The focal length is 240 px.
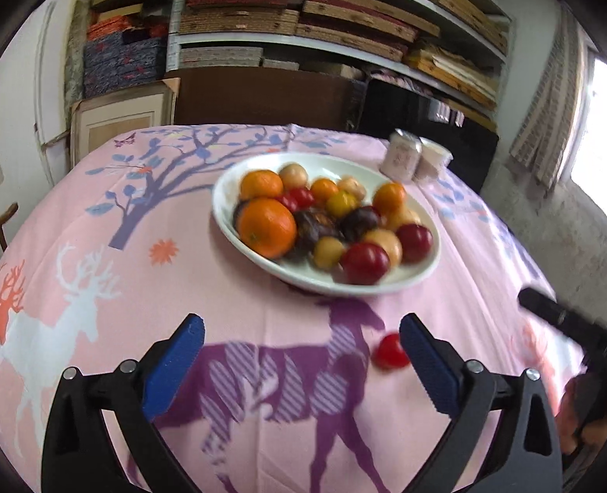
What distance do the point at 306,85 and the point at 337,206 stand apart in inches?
38.01

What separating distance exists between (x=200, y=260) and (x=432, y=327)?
0.728 ft

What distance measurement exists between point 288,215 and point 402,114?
109.4 cm

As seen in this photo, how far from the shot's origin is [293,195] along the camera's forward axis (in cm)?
25.5

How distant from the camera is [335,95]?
3.144 feet

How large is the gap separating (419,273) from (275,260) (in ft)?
0.42

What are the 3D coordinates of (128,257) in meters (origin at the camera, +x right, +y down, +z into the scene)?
(-0.170, 0.010, 0.187)

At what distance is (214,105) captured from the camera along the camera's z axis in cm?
89.7

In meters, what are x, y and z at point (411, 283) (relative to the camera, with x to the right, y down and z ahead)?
(0.086, 0.030, 0.176)

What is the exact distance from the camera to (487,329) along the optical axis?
19.1 cm

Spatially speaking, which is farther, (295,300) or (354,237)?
(354,237)

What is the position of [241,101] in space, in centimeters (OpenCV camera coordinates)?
(-27.7, -65.8, 91.5)

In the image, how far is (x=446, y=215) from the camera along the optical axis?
34.9 cm

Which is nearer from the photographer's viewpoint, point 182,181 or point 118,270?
point 118,270

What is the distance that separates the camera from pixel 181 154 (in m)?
0.35

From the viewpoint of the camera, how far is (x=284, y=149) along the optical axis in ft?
1.38

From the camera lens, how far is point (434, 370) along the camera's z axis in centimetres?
7.2

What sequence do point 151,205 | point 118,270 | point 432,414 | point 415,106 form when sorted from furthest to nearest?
point 415,106, point 151,205, point 118,270, point 432,414

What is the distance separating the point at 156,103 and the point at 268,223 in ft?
3.57

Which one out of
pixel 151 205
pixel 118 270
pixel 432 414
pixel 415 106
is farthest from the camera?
pixel 415 106

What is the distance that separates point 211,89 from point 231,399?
1.14 m

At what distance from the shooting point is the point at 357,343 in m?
0.17

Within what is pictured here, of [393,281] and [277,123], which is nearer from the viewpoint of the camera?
[393,281]
